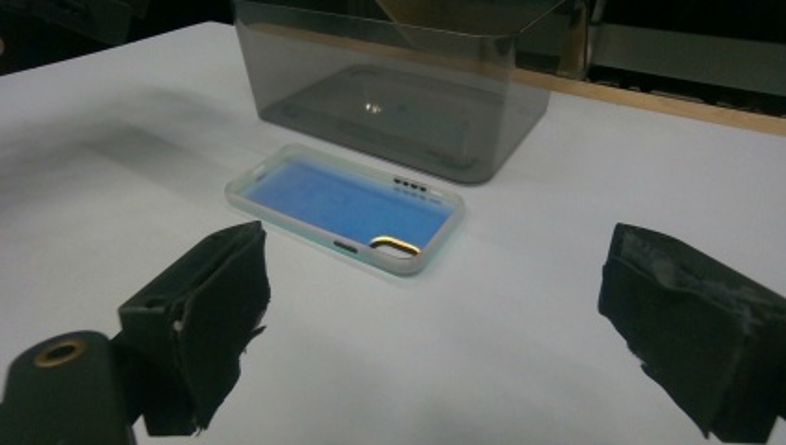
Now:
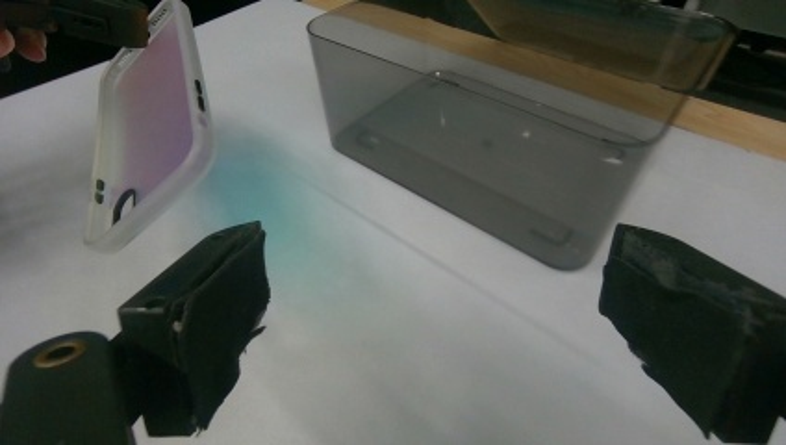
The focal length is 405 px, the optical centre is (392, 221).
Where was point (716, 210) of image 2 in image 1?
[594, 140]
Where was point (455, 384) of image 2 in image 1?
[374, 269]
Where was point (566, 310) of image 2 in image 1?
[473, 210]
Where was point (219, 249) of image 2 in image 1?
on the gripper
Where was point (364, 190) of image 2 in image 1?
[290, 145]
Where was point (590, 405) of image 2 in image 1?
[495, 270]
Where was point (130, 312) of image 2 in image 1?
on the gripper
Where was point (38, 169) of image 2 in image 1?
out of view
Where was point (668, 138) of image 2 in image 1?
[552, 98]
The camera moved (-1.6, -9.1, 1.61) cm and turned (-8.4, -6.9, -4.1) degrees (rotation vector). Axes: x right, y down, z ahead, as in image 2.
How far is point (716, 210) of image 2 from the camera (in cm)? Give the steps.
Same point in image 1: (594, 140)
Lens distortion: small
With the camera's turn undone = (594, 140) rotated by (8.4, 6.9, 4.1) degrees = (678, 86)
Parallax in y = 86 - 210 = -124 px
Pixels from centre = 86 - 221 = -135 px
Depth = (focal length * move down - pixels from centre * move ahead) / parallax = (405 * (-9.1) - (-135) * 1.61) / (-124) = (-3685.5 - (-217.35)) / (-124) = -3468.15 / (-124) = 28.0 cm
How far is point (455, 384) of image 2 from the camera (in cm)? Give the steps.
Same point in image 1: (374, 269)
Lens distortion: small
With the camera's turn undone = (374, 269) rotated by (8.4, 6.9, 4.1) degrees = (422, 210)
Parallax in y = 210 - 384 = -174 px
Pixels from centre = 210 - 221 = -11 px
Depth = (focal length * move down - pixels from centre * move ahead) / parallax = (405 * (-9.1) - (-11) * 1.61) / (-174) = (-3685.5 - (-17.71)) / (-174) = -3667.79 / (-174) = 21.1 cm
